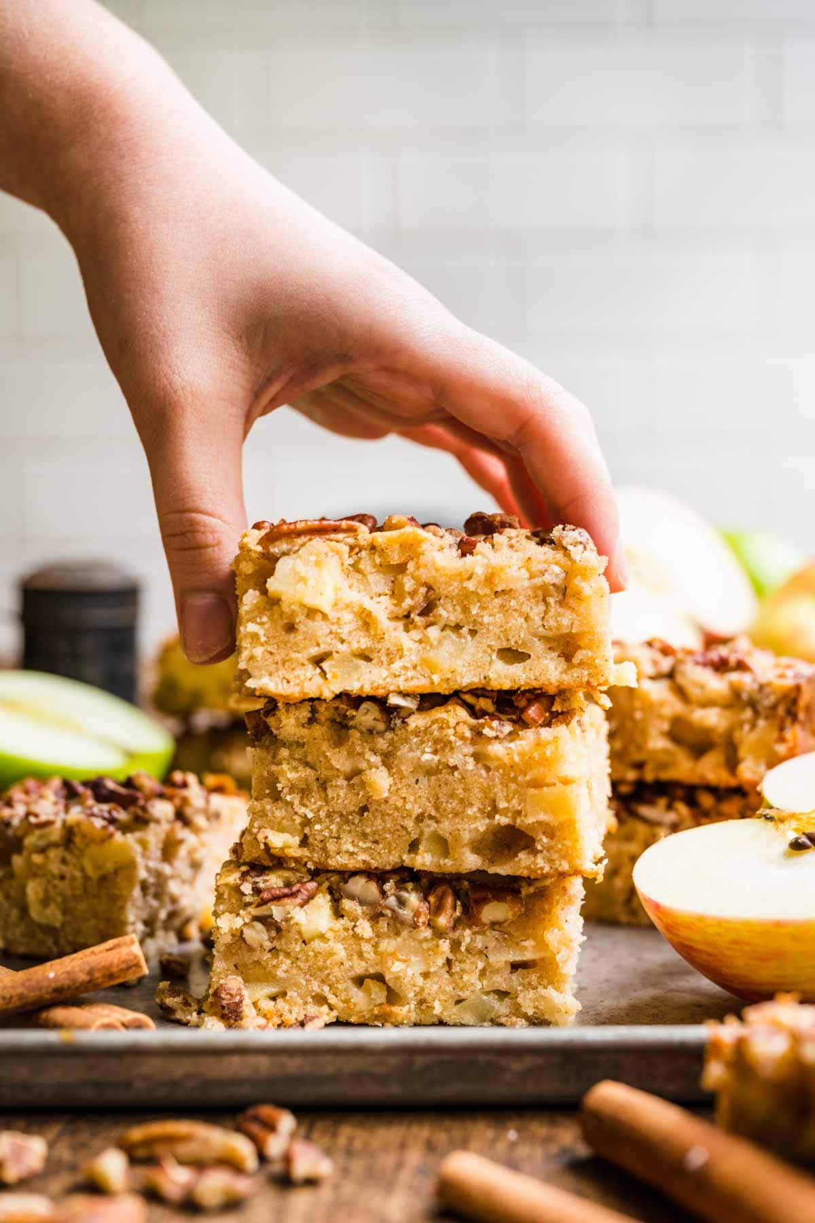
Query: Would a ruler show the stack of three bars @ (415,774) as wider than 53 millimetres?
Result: yep
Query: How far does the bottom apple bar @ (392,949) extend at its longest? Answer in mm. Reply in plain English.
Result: The span of the bottom apple bar @ (392,949) along its longest direction is 71 millimetres.
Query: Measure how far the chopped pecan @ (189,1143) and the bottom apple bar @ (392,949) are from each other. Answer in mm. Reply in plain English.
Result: The straight-line distance between the chopped pecan @ (189,1143) and the bottom apple bar @ (392,949) is 85 millimetres.
